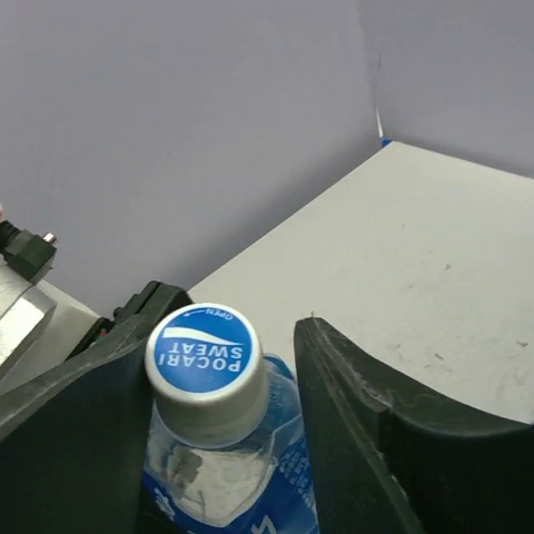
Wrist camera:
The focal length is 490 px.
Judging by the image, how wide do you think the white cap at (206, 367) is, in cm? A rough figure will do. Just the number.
3

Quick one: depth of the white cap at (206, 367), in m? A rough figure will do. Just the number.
0.11

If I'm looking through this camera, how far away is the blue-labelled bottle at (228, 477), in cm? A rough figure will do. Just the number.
15

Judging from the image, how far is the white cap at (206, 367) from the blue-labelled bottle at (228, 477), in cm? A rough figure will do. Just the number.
5

